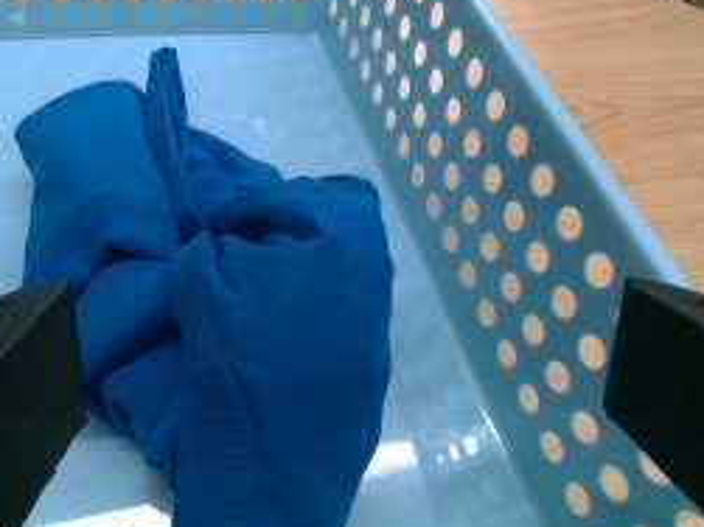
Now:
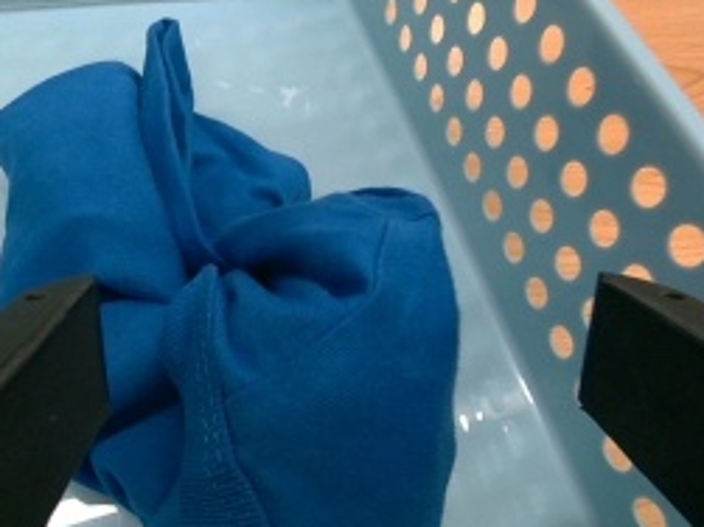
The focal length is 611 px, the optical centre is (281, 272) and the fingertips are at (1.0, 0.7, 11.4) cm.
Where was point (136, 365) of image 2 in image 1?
[144, 305]
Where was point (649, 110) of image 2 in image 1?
[541, 121]
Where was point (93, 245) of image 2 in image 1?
[112, 214]
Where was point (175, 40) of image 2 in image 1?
[173, 64]
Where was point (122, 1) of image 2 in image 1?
[126, 33]
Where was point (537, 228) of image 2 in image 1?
[466, 220]
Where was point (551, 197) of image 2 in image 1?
[476, 194]
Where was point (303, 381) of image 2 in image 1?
[274, 295]
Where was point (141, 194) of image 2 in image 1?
[148, 179]
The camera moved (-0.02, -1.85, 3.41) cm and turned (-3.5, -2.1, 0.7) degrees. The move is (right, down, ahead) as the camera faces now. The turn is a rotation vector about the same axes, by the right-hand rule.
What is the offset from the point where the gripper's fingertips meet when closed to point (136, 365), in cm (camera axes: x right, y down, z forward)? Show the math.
Same point in image 1: (144, 305)
Lens distortion: small
Corrected for the turn = (144, 305) rotated by (3.5, 2.1, -0.7) degrees = (168, 269)
Shift in y = 269 - 365 = -96 px
Pixels from centre = 269 - 272 = -3 px
Depth = (focal length * move down - pixels from centre * move ahead) / shift = (611 * (-1.85) - (-3) * 3.41) / (-96) = (-1130.35 - (-10.23)) / (-96) = -1120.12 / (-96) = 11.7 cm
Right of the camera = (x - centre x) * depth / focal length = (136 - 281) * 11.7 / 611 = -2.8 cm
Down from the camera = (y - centre y) * depth / focal length = (365 - 272) * 11.7 / 611 = 1.8 cm
From the fingertips = (right, down, depth) - fingertips = (-2.8, 1.8, 11.7) - (1.0, 0.7, 11.4) = (-3.8, 1.1, 0.3) cm
Between the fingers? maybe
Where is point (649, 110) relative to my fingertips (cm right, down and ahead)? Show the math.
Same point in image 1: (541, 121)
Lens distortion: small
Corrected for the turn = (541, 121) rotated by (3.5, 2.1, -0.7) degrees = (571, 74)
Shift in x = 571 - 649 = -78 px
Pixels from centre = 571 - 281 = 290 px
Depth = (focal length * move right - pixels from centre * move ahead) / shift = (611 * (-0.02) - 290 * 3.41) / (-78) = (-12.22 - 988.9) / (-78) = -1001.12 / (-78) = 12.8 cm
Right of the camera = (x - centre x) * depth / focal length = (649 - 281) * 12.8 / 611 = 7.7 cm
Down from the camera = (y - centre y) * depth / focal length = (110 - 272) * 12.8 / 611 = -3.4 cm
From the fingertips = (right, down, depth) - fingertips = (7.7, -3.4, 12.8) - (1.0, 0.7, 11.4) = (6.7, -4.1, 1.4) cm
Between the fingers? no
